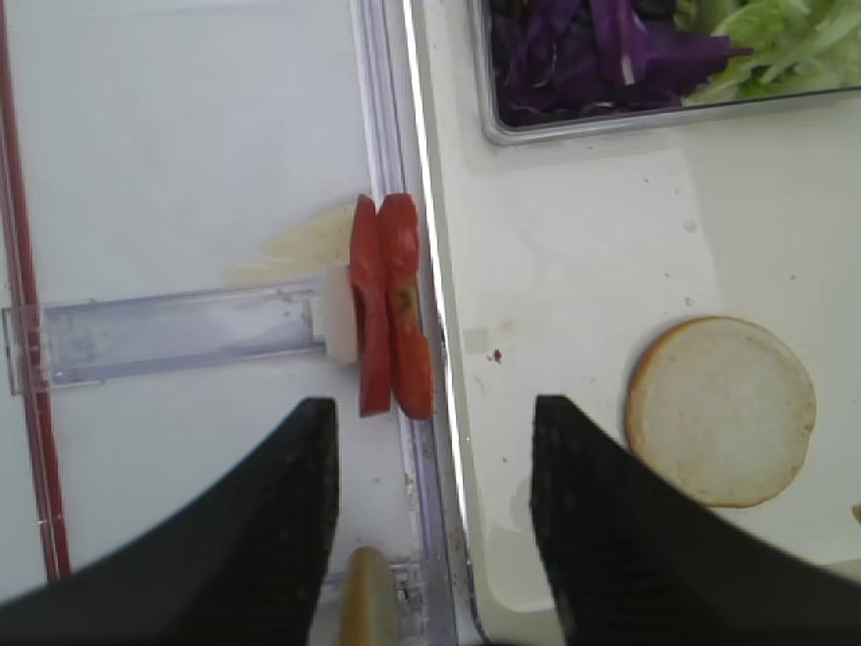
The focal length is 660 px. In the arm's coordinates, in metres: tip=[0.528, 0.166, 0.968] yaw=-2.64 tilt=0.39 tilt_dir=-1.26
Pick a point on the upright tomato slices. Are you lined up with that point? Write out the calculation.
Upright tomato slices: pixel (394, 307)
Where the gripper would land: (404, 368)
Gap right in the picture ≈ -0.004 m
Gap up in the picture ≈ 0.024 m
Picture right, in the arm's axes = (cos(yaw), sin(yaw)) = (cos(-2.64), sin(-2.64)) = (-0.877, -0.481)
Picture up, in the arm's axes = (-sin(yaw), cos(yaw)) = (0.481, -0.877)
Move = gap right * picture right + gap up * picture up = -0.004 * (-0.877, -0.481) + 0.024 * (0.481, -0.877) = (0.015, -0.019) m
New position = tip + move = (0.528, 0.166) + (0.015, -0.019) = (0.543, 0.147) m
Length of the move = sqrt(0.015^2 + (-0.019)^2) = 0.024 m
Lined up (within 0.02 m)? 0.024 >= 0.02, so no
